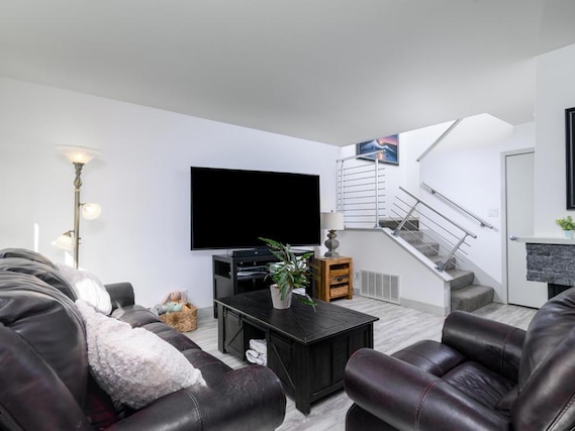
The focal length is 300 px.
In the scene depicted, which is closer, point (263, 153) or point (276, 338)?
point (276, 338)

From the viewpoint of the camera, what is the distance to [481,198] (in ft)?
14.5

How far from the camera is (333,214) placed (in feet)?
14.1

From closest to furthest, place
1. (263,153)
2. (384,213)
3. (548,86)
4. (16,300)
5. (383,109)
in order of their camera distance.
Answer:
1. (16,300)
2. (548,86)
3. (383,109)
4. (263,153)
5. (384,213)

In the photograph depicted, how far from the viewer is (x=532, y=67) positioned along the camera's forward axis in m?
2.51

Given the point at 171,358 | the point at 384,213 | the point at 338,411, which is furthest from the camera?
the point at 384,213

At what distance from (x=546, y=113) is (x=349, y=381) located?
2.66m

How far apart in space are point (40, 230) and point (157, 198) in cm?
105

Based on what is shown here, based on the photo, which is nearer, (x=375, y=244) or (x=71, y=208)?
(x=71, y=208)

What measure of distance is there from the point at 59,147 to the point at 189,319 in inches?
77.5

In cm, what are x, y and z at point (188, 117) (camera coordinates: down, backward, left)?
(-115, -345, 116)

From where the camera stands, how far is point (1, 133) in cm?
247

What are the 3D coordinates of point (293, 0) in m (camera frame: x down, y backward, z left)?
(-1.21, -1.68, -0.03)

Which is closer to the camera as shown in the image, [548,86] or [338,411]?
[338,411]

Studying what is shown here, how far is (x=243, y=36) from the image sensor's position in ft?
6.58

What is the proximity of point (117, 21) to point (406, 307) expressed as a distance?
4137 millimetres

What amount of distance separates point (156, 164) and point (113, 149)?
16.7 inches

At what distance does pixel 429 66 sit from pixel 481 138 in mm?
2662

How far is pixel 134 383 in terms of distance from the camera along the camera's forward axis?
882 millimetres

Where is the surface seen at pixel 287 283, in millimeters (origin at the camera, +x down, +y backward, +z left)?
(492, -2159, 2)

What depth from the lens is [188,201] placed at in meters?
3.45

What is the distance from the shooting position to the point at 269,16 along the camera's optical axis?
5.95 feet

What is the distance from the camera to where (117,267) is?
2973mm
